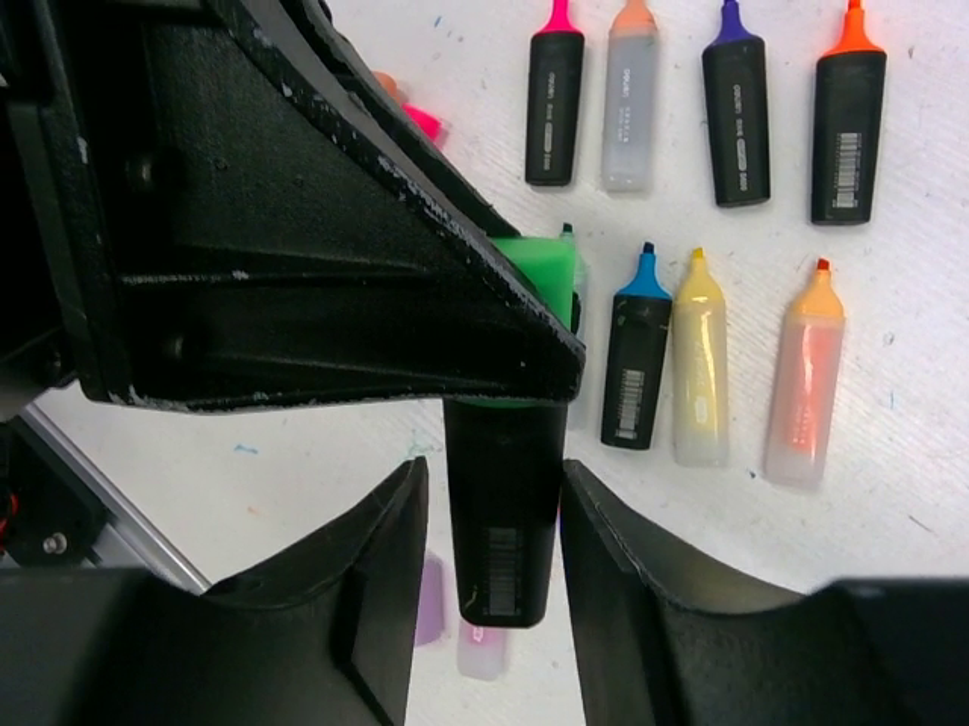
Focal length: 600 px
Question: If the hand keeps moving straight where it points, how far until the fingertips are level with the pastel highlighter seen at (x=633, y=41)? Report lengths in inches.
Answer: The pastel highlighter seen at (x=633, y=41) is 8.8 inches ahead.

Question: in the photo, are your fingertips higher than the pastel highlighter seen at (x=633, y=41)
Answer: No.

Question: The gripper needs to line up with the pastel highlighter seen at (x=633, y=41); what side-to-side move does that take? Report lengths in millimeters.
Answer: Around 67 millimeters right.

